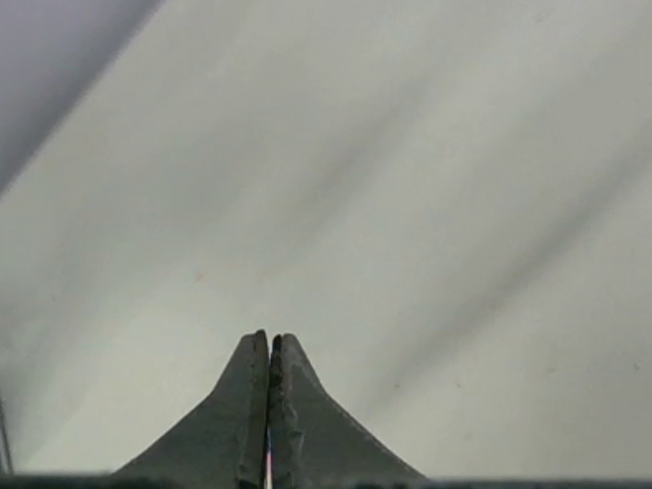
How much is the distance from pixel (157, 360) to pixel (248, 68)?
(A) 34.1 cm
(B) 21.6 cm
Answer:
(B) 21.6 cm
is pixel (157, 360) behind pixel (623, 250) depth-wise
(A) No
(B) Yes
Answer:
(B) Yes
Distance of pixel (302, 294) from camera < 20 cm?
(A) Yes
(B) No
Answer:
(B) No
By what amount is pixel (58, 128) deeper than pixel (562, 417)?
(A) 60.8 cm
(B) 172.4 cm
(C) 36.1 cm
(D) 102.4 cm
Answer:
(C) 36.1 cm
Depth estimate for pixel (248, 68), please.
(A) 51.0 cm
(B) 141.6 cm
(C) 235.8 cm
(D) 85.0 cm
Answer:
(A) 51.0 cm
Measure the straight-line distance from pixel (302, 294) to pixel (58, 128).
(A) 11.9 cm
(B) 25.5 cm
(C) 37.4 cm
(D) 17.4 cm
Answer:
(C) 37.4 cm
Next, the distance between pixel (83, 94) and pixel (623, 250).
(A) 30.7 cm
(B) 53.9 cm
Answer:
(B) 53.9 cm
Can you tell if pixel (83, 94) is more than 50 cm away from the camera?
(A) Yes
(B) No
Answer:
(A) Yes
